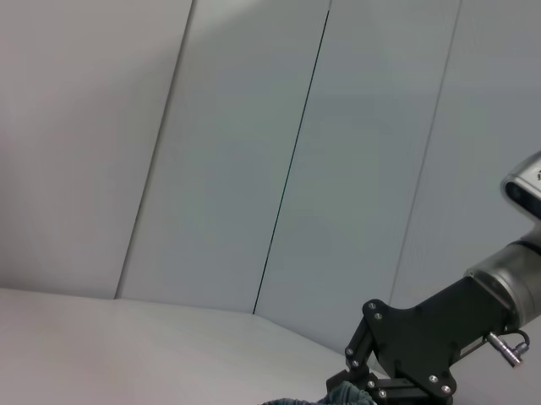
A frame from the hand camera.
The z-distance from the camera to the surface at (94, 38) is 39 inches.
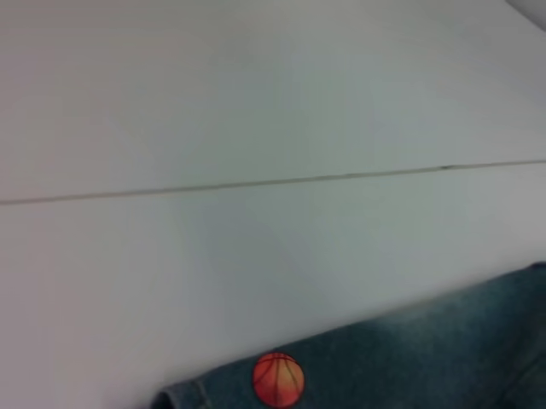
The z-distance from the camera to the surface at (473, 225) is 17 inches.
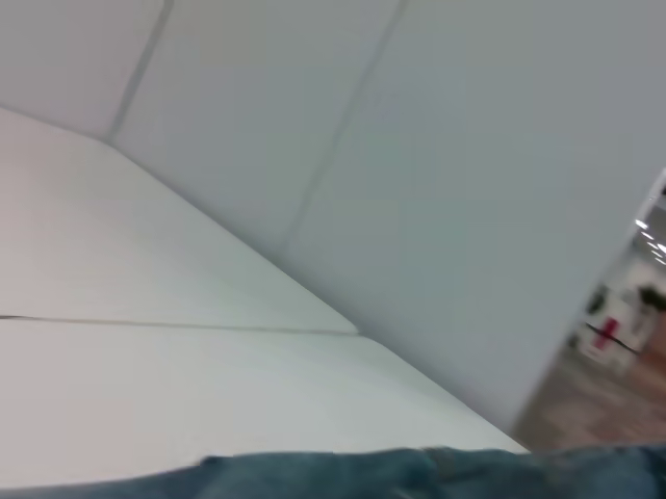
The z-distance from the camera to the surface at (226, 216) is 37 inches.
